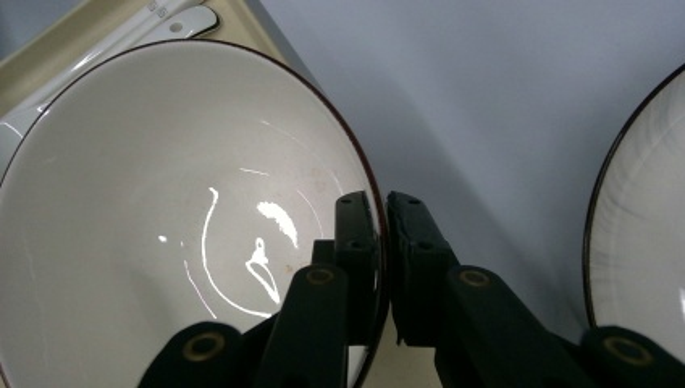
Let me know whether the bowl located at x=162, y=235 is farther from the camera than 0.3 metres. Answer in JSON. -> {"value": false}
Let me know whether the surface at x=280, y=198 is farther from the camera than 0.2 metres. Answer in JSON. -> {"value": false}
Let me know whether the surface at x=556, y=147 is farther from the camera than 0.3 metres. Answer in JSON. -> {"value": false}
